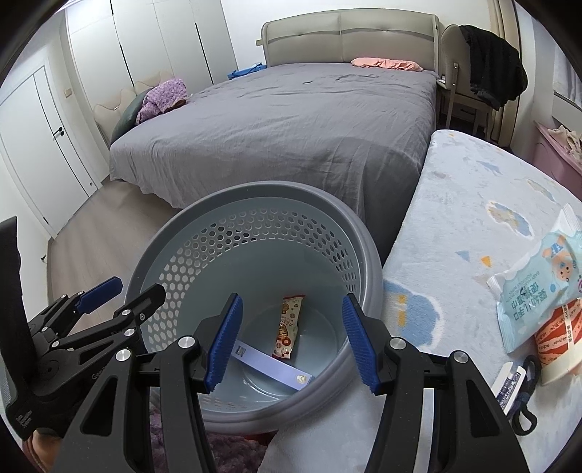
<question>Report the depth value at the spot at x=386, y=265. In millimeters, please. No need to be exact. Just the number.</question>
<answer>189</answer>
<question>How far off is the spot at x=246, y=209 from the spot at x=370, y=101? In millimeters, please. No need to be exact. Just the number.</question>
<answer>385</answer>
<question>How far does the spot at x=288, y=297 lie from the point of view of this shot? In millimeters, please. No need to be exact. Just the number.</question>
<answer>408</answer>
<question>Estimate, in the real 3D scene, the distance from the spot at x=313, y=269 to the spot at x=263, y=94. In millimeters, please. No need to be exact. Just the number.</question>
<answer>666</answer>
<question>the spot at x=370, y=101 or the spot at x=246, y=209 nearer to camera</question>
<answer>spot at x=246, y=209</answer>
